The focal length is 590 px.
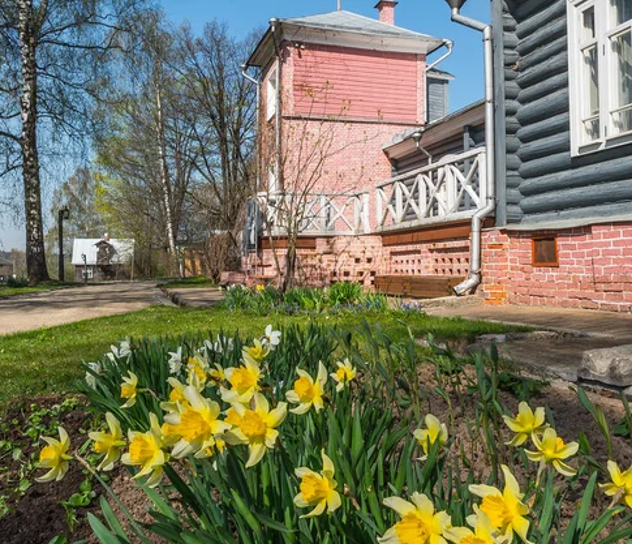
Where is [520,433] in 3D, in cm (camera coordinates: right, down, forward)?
(38, 30, 112)

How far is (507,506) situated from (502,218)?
23.3 feet

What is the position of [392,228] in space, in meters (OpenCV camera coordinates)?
(1.34, -0.76, 10.34)

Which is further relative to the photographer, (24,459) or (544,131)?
(544,131)

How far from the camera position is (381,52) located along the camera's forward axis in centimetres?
1538

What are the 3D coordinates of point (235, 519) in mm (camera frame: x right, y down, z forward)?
(-138, 422, 1016)

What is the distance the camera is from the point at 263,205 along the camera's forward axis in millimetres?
9655

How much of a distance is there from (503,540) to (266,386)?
111cm

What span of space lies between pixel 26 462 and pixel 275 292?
5492 mm

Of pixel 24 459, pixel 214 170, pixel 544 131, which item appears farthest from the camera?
pixel 214 170

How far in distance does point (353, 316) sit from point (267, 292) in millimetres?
1681

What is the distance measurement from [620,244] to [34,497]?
18.8ft

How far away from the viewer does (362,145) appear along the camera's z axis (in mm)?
14868

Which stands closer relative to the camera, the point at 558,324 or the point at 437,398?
the point at 437,398

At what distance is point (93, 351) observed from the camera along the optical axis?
14.0 ft

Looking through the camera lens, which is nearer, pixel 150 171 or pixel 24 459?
pixel 24 459

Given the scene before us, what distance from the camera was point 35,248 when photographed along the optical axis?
1621cm

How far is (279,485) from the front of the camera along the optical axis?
110 centimetres

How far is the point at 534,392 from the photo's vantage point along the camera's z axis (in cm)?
244

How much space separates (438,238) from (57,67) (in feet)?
41.8

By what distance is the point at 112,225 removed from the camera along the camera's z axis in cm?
3822

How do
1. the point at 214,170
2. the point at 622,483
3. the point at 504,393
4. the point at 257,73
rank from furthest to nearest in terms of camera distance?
the point at 214,170 > the point at 257,73 > the point at 504,393 > the point at 622,483

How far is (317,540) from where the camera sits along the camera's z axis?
1.01 meters
